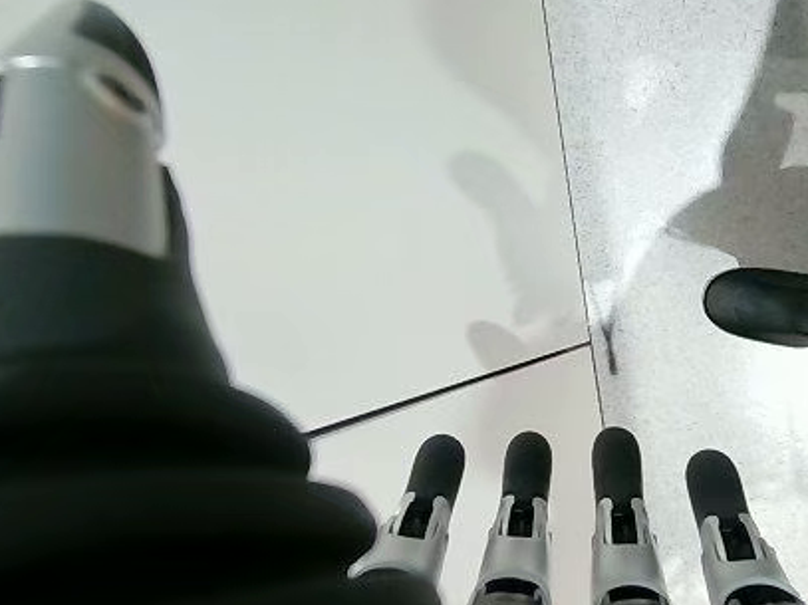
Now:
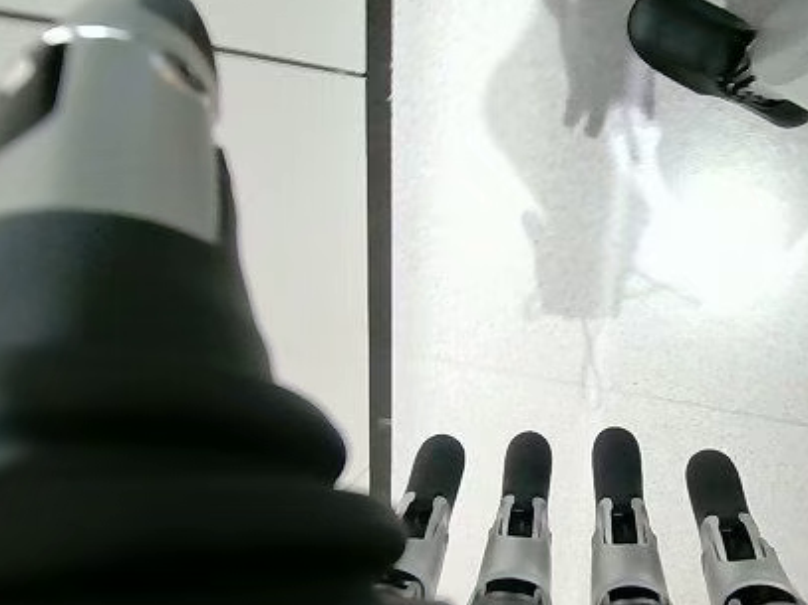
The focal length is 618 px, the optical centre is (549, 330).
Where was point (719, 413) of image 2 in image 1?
out of view
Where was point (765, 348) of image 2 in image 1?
out of view
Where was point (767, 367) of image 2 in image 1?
out of view
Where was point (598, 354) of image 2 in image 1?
out of view
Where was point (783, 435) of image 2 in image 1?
out of view
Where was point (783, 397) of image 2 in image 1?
out of view
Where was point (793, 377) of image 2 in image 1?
out of view
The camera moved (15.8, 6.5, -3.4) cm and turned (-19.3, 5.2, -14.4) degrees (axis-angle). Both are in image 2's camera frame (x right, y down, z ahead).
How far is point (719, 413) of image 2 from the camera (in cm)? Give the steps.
Same point in image 1: out of view, so can't triangulate
Depth ≈ 68.8 cm
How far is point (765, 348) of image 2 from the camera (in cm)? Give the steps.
Same point in image 1: out of view, so can't triangulate
Depth ≈ 65.8 cm
